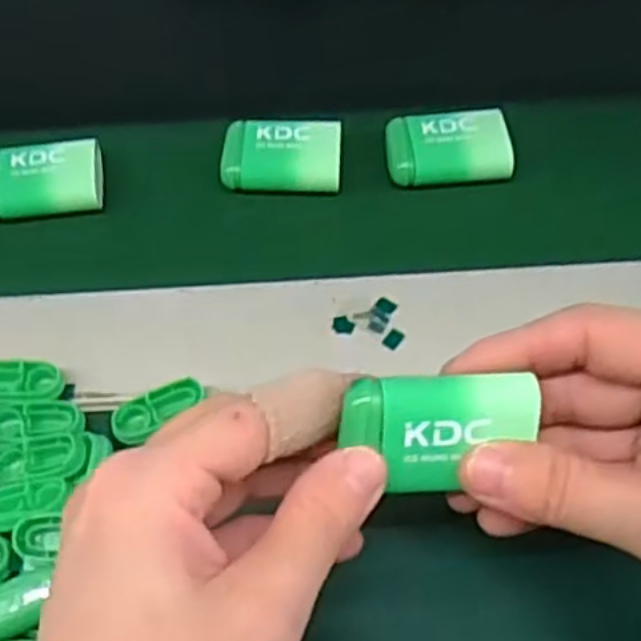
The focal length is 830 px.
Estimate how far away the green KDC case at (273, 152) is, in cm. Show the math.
Endpoints: (221, 157), (341, 157)
Actual size ≈ 5.1 cm
Size in pixels = 341 − 221 = 120 px
Distance from the camera = focal length × actual size / size in pixels = 830 × 5.1 / 120 = 35.3 cm
